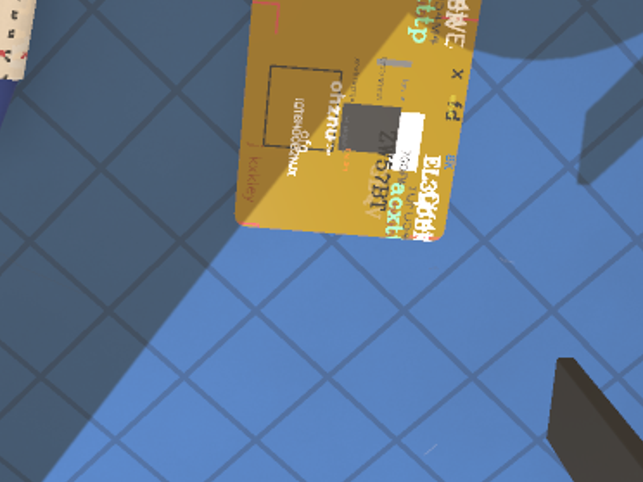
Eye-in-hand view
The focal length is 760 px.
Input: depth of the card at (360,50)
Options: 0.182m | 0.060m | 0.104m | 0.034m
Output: 0.182m
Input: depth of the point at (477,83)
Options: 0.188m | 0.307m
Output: 0.188m
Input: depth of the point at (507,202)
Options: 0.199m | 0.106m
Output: 0.199m
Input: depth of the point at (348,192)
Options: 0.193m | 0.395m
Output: 0.193m
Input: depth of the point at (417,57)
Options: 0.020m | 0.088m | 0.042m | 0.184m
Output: 0.184m
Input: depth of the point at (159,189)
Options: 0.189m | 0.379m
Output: 0.189m
